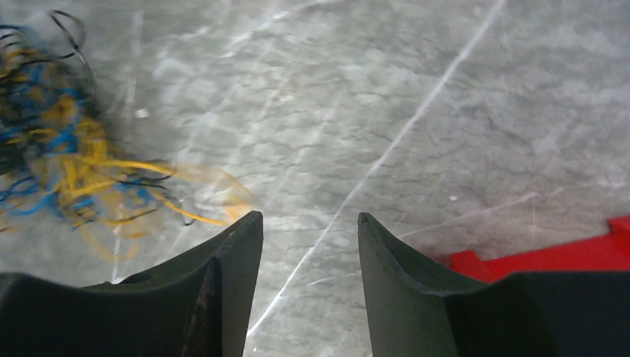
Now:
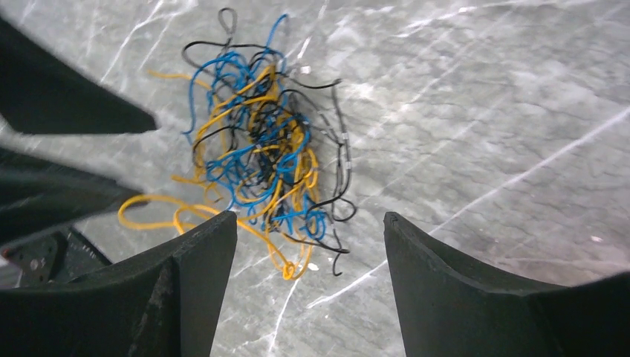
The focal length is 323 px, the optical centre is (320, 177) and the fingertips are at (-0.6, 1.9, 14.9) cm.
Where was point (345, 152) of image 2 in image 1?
[214, 187]
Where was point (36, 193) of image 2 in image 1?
out of view
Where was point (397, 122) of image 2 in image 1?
[253, 143]
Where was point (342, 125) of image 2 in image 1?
[200, 160]
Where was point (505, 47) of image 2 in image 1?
[327, 45]
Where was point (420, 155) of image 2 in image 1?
[286, 168]
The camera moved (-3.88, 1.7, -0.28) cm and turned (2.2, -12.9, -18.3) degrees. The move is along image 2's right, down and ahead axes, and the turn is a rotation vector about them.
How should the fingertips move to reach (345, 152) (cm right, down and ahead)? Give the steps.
Match in image 1: (214, 187)
Lens distortion: small
Corrected for the turn = (214, 187) rotated by (-2.2, 12.9, 18.3) degrees = (289, 177)
Parallax in x = 289 − 345 = -56 px
Pixels from centre = 289 − 320 = -31 px
Depth = (focal length × move right − pixels from centre × move ahead) / parallax = (323 × (-3.88) − (-31) × (-0.28)) / (-56) = (-1253.24 − 8.68) / (-56) = -1261.92 / (-56) = 22.5 cm
Right of the camera = (x − centre x) × depth / focal length = (345 − 320) × 22.5 / 323 = 1.7 cm
Down from the camera = (y − centre y) × depth / focal length = (152 − 177) × 22.5 / 323 = -1.7 cm
From the fingertips = (right, down, depth) − fingertips = (1.7, -1.7, 22.5) − (-0.6, 1.9, 14.9) = (2.3, -3.6, 7.6) cm
If I closed now, would that point be between the fingertips? no
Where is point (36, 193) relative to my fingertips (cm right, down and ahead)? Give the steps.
Match in image 1: out of view, so can't triangulate
Depth ≈ 13.5 cm
Right of the camera ≈ -12.1 cm
Down from the camera ≈ 0.7 cm
From the fingertips = (right, down, depth) − fingertips = (-12.1, 0.7, 13.5) − (-0.6, 1.9, 14.9) = (-11.5, -1.2, -1.4) cm
If I closed now, would that point be between the fingertips? no
